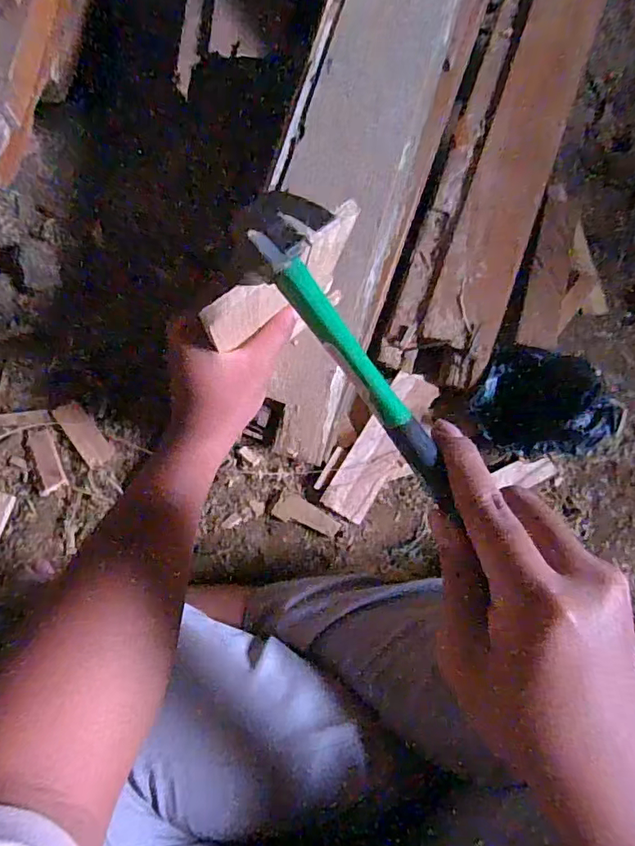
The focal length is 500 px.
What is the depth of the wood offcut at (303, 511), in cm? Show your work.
Opposite edges: (274, 502), (345, 527)
Actual size ~ 9.0 cm
Apparent size = sqrt((345 - 274)**2 + (527 - 502)**2) = 75 px
Depth = focal length * actual size / apparent size = 500 * 9.0 / 75 = 60.0 cm
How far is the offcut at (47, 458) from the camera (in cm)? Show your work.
Opposite edges: (36, 430), (55, 491)
Actual size ~ 7.8 cm
Apparent size = sqrt((55 - 36)**2 + (491 - 430)**2) = 64 px
Depth = focal length * actual size / apparent size = 500 * 7.8 / 64 = 60.9 cm
